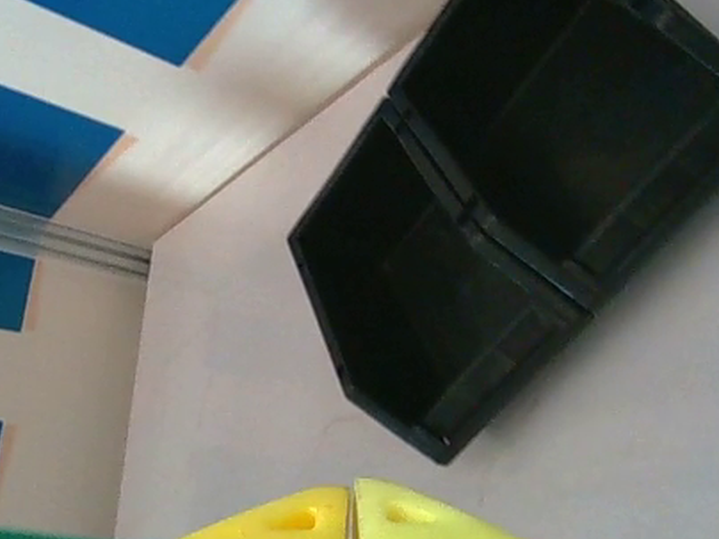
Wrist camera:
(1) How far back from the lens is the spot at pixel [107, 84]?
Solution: 62.9 cm, roughly.
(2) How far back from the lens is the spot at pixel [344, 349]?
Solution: 40.3 cm, roughly.
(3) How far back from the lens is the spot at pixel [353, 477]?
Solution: 48.2 cm, roughly.
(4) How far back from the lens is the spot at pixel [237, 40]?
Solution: 57.3 cm, roughly.
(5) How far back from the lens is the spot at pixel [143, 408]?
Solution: 81.3 cm, roughly.
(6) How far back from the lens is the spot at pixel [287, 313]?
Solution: 60.7 cm, roughly.
